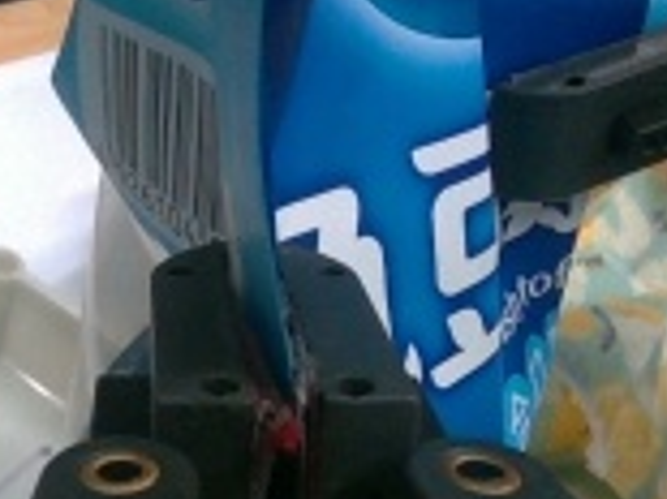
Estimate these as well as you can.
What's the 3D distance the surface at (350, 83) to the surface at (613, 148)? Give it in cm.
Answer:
7.3 cm
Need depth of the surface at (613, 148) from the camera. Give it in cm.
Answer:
16.9 cm
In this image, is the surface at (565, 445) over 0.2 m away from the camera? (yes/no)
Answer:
Yes
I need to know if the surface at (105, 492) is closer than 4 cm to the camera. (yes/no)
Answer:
No
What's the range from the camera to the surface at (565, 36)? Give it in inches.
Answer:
6.5 in
